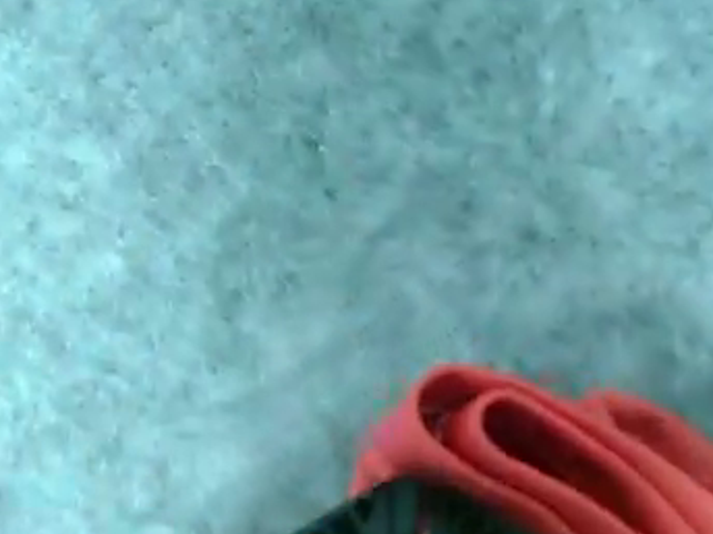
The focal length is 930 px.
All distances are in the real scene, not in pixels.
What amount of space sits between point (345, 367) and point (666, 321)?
5.3cm

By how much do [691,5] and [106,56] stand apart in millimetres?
90

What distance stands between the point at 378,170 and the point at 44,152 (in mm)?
54

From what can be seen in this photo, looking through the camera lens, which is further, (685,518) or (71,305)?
(71,305)

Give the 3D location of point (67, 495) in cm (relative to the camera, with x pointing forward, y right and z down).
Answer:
(16.4, -4.9, 3.9)

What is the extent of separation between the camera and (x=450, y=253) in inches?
5.88

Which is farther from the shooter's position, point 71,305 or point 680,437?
point 71,305

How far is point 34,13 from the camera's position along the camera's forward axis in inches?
6.20

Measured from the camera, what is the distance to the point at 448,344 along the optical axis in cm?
15.1

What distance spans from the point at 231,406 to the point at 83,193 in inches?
1.63

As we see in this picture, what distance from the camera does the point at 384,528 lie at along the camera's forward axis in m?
0.118

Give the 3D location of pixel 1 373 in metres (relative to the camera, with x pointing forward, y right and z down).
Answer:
(0.164, -0.059, 0.018)

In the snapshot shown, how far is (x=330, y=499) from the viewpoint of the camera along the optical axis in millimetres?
157

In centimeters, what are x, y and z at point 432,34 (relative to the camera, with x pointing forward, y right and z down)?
(14.7, 1.2, -3.6)

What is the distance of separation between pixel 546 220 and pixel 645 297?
0.79 inches

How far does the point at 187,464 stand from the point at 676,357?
8.3cm

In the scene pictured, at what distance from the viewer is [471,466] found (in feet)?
0.428

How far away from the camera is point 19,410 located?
164 mm

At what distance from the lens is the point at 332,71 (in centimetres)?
15.0

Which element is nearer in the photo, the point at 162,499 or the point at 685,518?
the point at 685,518

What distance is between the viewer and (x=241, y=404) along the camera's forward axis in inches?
6.21
